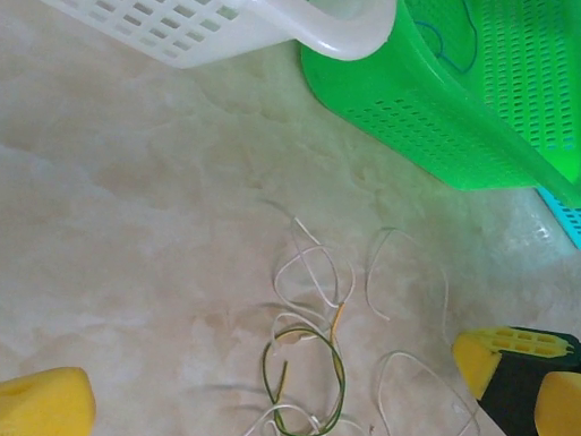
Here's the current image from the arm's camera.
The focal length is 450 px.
* **farther target (pixel <100, 133>, pixel <488, 201>):** pixel <488, 201>
* **further back: pixel <2, 369> or pixel <335, 245>:** pixel <335, 245>
* **pixel <0, 178>-to-pixel <283, 125> depth gap:** 9cm
* **depth reading for pixel <476, 60>:** 42cm
